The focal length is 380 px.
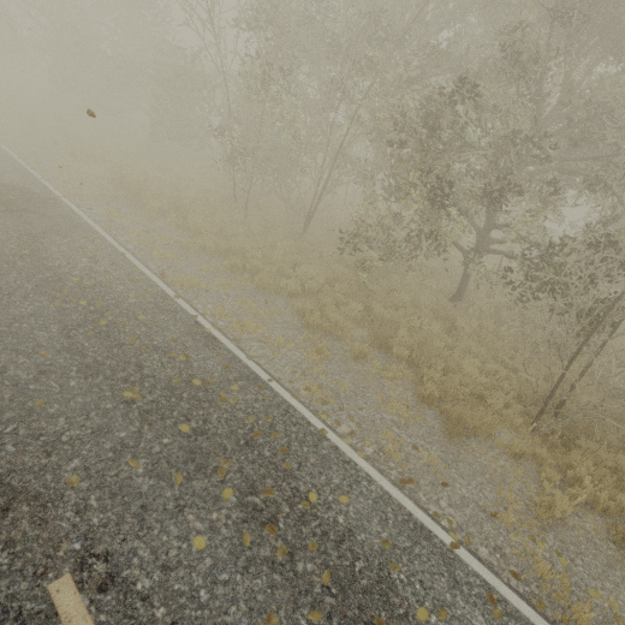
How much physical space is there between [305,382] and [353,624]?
3758 millimetres

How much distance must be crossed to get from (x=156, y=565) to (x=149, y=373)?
2.90m

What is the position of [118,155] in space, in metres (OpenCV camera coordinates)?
(-8.71, -7.10, 17.29)

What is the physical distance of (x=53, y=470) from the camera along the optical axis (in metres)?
4.48

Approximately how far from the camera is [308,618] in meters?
3.90

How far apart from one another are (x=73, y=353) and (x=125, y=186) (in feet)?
33.3

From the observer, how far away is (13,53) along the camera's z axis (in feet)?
83.1

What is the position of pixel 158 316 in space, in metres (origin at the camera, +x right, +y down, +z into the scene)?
(-2.99, 0.06, 7.61)

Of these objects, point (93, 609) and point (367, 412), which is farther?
point (367, 412)

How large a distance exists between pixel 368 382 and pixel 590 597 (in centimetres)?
443

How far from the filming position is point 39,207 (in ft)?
34.1

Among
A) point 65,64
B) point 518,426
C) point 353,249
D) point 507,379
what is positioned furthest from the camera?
point 65,64

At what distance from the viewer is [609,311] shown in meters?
7.36

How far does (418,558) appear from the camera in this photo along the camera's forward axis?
4798 mm

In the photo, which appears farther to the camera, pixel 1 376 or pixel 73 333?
pixel 73 333

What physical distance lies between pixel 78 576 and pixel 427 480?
4.63m

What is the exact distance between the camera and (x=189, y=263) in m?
10.4

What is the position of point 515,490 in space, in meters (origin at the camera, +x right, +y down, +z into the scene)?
(3.38, 2.95, 6.44)

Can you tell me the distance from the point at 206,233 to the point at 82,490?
841 centimetres

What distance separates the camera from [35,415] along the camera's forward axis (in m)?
5.01

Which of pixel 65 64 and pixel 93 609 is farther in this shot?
pixel 65 64

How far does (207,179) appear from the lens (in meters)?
18.4

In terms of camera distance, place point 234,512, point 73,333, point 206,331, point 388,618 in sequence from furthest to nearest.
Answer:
point 206,331
point 73,333
point 234,512
point 388,618
